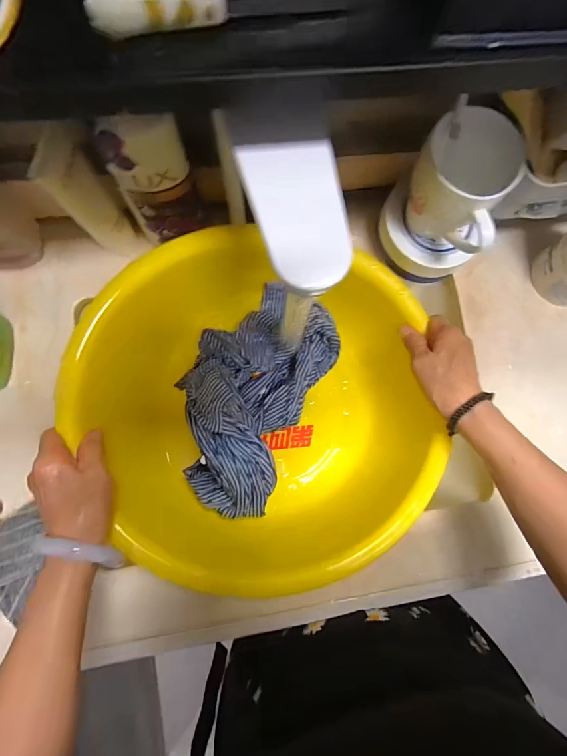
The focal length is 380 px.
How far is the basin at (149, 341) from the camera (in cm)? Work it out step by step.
Endpoints: (54, 421), (443, 421)
Actual span: about 43.3 cm
Apparent span = 443 - 54 = 389 px
Depth = focal length * actual span / apparent span = 380 * 43.3 / 389 = 42.3 cm
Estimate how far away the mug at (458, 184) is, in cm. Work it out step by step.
Endpoints: (497, 111), (435, 242)
Actual span: about 14.0 cm
Apparent span = sqrt((497 - 435)^2 + (242 - 111)^2) = 145 px
Depth = focal length * actual span / apparent span = 380 * 14.0 / 145 = 36.7 cm
